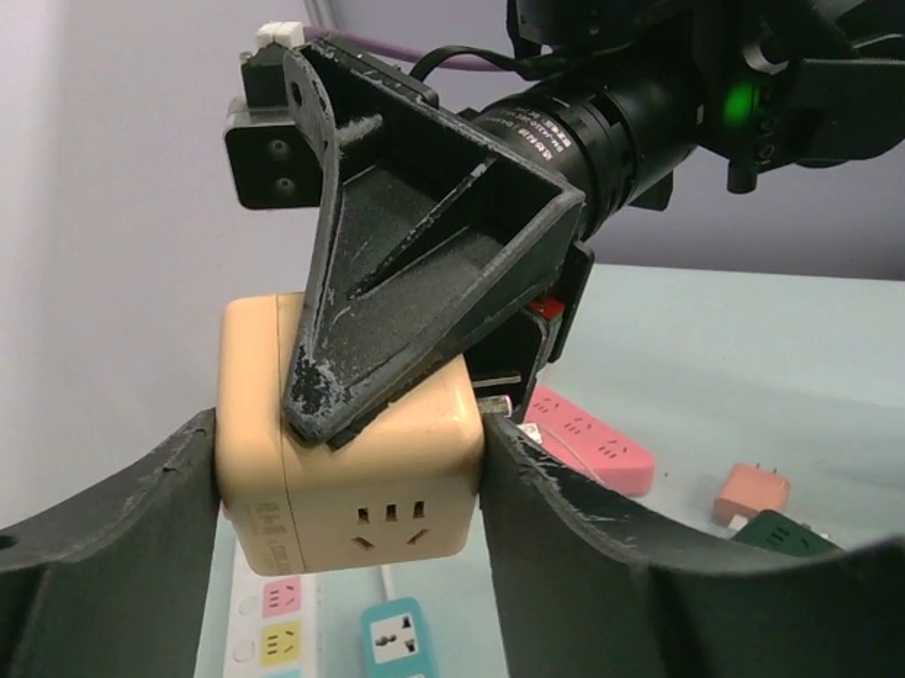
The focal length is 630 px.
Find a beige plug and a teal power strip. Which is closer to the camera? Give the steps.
Beige plug: pixel (365, 503), depth ≈ 13.6 cm
Teal power strip: pixel (398, 655), depth ≈ 46.3 cm
Depths: 13.6 < 46.3
Closer to the camera: beige plug
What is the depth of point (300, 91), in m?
0.187
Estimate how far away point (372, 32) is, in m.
0.854
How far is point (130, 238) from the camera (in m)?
0.680
